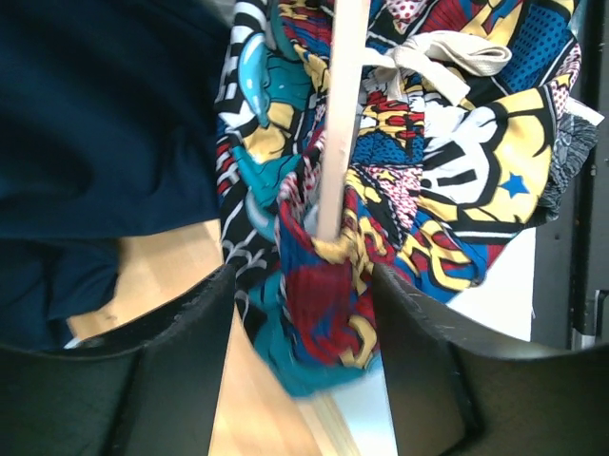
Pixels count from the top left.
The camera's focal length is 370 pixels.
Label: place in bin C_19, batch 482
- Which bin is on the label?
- C_19
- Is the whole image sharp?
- No, parts are blurry
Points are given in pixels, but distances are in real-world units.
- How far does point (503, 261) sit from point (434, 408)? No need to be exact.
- Looks like 0.31 m.
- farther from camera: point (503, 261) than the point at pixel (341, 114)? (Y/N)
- Y
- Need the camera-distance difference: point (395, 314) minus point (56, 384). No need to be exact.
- It's 0.06 m deeper.
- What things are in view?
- Patterned fabric, dark navy cloth, wooden stick, white drawstring, gripper fingers
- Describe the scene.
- Two dark gripper fingers reach in from the bottom towards a crumpled, colourful patterned garment with a white drawstring. A pale wooden stick lies over or in front of it. Dark navy cloth lies to the left, and a light wood-coloured surface shows beneath.
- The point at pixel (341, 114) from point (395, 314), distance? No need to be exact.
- ~0.07 m
